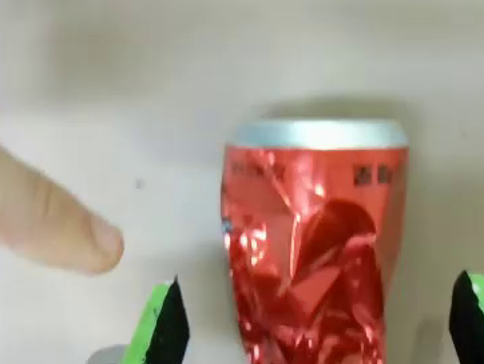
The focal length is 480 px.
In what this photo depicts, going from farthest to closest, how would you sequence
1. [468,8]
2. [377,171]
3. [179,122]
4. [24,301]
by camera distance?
[24,301] > [179,122] > [468,8] > [377,171]

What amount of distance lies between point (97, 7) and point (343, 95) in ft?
0.311

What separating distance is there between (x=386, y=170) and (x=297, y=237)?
0.027 m

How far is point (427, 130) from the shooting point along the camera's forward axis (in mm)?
151

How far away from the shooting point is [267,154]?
11.8 cm

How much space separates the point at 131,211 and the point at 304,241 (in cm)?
8.2

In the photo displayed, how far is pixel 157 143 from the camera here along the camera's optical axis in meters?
0.171

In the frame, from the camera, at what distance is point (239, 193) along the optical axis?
0.126m

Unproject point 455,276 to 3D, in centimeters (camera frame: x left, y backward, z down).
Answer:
(-7.3, -15.7, 3.3)

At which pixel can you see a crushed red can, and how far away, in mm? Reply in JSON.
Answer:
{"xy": [313, 300], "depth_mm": 119}

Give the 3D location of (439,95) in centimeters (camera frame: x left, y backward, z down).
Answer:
(-6.4, -14.9, -2.8)

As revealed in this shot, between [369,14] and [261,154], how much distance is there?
6.7 cm

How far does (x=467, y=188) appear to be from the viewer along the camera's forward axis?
15.1cm

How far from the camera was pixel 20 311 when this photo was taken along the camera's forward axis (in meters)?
0.197

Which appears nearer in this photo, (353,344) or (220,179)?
(353,344)

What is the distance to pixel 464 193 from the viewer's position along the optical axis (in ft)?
0.498

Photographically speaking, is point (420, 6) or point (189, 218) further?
point (189, 218)

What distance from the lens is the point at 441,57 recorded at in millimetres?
147
